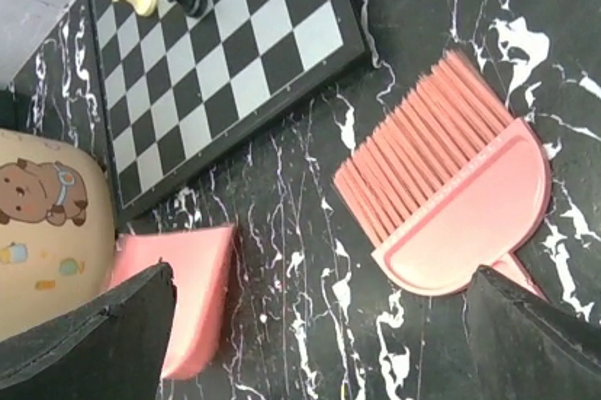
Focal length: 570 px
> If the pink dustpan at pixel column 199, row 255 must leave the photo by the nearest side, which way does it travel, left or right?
Left
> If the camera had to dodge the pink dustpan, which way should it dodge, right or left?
Right
